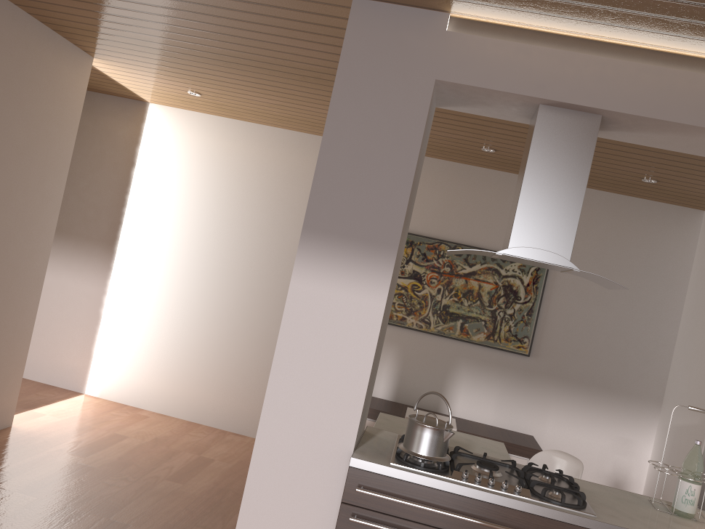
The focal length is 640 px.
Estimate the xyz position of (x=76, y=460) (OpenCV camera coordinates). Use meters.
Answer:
(-1.82, 1.29, 4.24)

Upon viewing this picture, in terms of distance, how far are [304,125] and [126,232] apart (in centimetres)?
192

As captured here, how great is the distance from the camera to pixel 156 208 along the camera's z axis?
19.1 ft

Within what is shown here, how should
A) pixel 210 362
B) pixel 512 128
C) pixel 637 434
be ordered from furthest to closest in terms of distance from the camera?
pixel 210 362, pixel 637 434, pixel 512 128

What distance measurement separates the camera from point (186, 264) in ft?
18.9

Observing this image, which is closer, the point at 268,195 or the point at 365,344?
the point at 365,344

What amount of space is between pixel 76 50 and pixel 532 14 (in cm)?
329

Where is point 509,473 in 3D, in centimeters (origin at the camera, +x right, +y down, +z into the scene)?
(63, 84, 258)

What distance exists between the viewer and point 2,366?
437 centimetres

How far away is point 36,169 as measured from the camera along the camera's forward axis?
4.29m

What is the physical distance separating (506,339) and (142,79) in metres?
3.57

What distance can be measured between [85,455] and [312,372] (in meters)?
2.57

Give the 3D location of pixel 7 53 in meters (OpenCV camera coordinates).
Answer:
(-2.02, -1.24, 3.81)

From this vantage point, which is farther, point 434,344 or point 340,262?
point 434,344

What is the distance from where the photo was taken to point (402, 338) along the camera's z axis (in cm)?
548

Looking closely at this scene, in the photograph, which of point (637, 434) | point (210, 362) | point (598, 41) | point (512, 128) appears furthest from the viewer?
point (210, 362)

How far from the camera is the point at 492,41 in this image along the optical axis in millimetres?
2557

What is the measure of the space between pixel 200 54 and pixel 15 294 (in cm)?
204

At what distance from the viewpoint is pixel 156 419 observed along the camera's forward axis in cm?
553

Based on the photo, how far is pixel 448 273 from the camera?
5435 mm

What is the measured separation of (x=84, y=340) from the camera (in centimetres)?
585

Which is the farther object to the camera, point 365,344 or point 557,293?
point 557,293

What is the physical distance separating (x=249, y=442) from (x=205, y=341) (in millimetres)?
967
